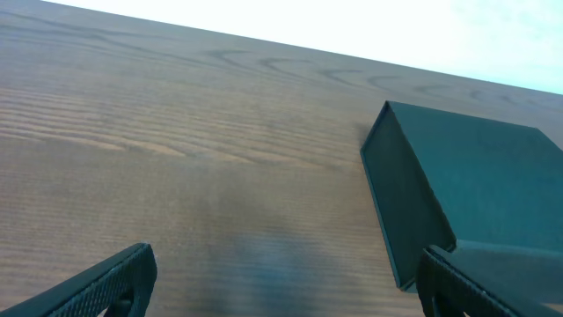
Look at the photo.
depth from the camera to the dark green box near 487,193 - 237 mm
